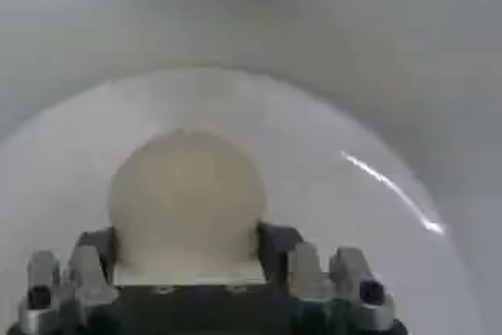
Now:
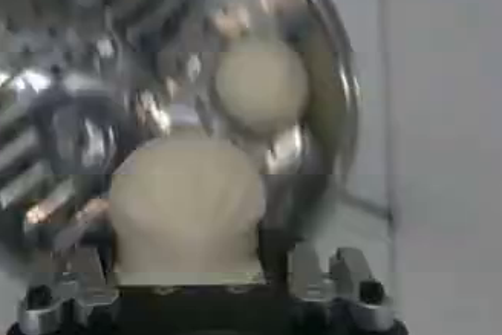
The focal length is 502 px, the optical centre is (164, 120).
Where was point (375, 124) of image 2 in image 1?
out of view
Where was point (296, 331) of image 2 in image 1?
on the gripper
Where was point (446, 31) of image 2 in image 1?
out of view
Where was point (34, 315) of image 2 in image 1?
on the gripper
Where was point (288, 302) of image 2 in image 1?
on the gripper
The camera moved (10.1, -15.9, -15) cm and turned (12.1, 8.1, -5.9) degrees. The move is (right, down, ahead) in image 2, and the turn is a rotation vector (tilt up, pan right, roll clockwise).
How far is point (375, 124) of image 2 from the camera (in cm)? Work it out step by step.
Match in image 1: out of view, so can't triangulate
Estimated depth ≈ 60.6 cm
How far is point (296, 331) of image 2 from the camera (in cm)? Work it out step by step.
Match in image 1: it moves with the camera, so can't triangulate
Estimated depth ≈ 11.8 cm
